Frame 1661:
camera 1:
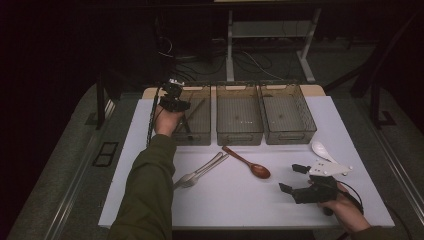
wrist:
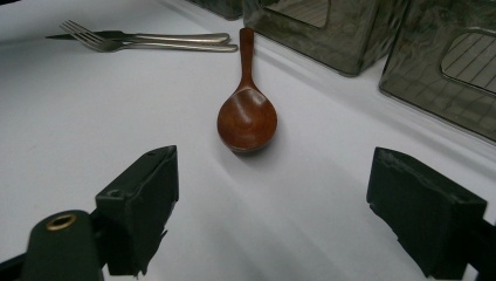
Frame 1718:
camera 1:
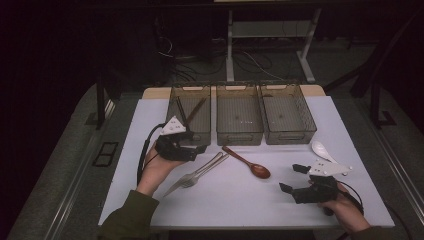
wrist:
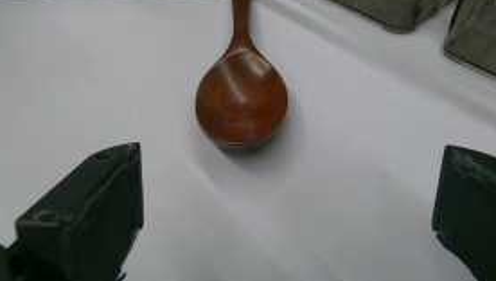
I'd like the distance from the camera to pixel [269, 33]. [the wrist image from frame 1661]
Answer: 26.4 centimeters
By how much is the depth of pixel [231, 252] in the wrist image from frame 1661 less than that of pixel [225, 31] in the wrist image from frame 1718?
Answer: 10.1 centimeters
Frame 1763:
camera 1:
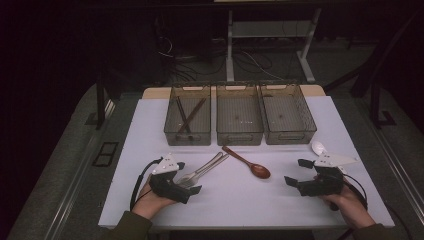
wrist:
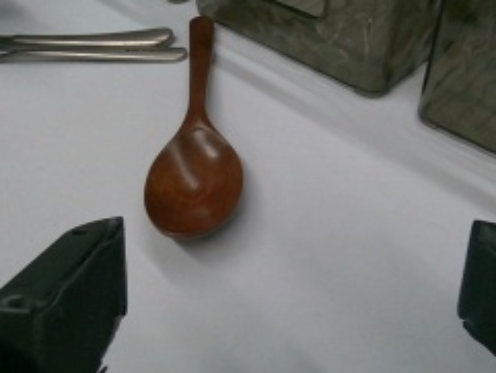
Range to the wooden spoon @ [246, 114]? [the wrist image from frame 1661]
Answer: 17.6 centimeters
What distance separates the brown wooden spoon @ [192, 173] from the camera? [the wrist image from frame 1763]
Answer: 18.8 centimeters
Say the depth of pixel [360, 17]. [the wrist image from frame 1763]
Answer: 20.7 centimeters
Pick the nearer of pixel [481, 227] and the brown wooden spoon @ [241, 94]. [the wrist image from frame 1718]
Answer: pixel [481, 227]
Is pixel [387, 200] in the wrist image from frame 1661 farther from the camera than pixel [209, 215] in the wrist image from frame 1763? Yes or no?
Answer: no
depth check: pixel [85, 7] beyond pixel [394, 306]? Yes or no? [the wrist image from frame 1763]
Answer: yes
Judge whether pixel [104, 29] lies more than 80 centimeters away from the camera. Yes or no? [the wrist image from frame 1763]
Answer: no
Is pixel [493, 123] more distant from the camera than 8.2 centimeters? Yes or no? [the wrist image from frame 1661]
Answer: yes
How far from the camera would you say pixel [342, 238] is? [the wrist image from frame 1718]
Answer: 14.0 centimeters
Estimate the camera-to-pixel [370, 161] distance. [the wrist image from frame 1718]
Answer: 16.2 centimeters
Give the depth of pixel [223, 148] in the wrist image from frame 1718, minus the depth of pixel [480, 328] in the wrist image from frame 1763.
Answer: 8.4 centimeters
